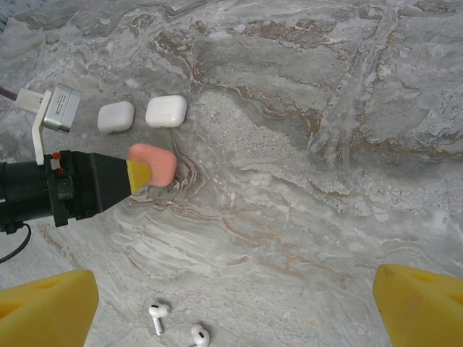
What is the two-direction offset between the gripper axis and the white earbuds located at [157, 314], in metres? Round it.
0.08 metres left and 0.20 metres down

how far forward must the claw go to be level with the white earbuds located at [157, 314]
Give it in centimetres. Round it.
14 centimetres

